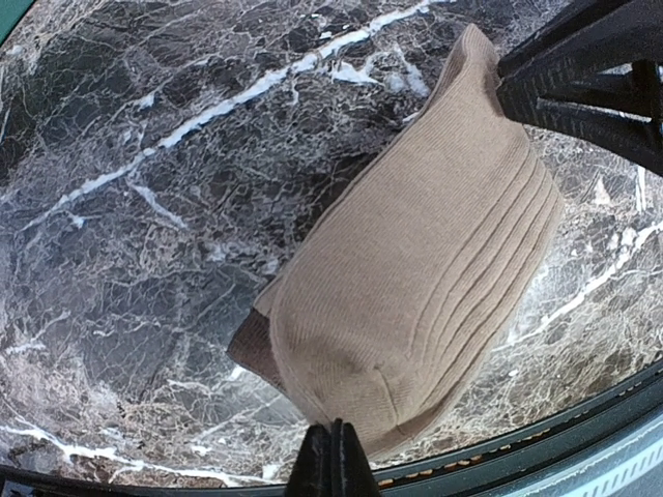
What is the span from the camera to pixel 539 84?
98 mm

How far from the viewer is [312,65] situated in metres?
0.14

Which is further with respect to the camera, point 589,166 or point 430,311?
point 589,166

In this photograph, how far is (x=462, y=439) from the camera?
0.17m

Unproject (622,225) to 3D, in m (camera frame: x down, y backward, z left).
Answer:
(-0.014, -0.150, -0.168)

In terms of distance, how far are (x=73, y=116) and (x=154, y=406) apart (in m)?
0.16

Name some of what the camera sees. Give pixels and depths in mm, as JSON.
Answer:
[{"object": "tan sock", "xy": [414, 280], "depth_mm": 119}]

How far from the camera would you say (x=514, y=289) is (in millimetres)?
135

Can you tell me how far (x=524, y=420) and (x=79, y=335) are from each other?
26.0cm

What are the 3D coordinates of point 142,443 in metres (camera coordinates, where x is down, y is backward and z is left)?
(0.117, -0.175, 0.109)

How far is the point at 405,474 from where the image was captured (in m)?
0.17

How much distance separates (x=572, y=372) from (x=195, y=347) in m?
0.21

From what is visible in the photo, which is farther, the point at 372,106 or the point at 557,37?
the point at 372,106

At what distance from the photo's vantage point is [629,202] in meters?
0.15

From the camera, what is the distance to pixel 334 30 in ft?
0.46

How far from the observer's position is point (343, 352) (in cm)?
10.3

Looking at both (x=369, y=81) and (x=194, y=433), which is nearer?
(x=369, y=81)

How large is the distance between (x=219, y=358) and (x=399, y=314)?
0.10 m
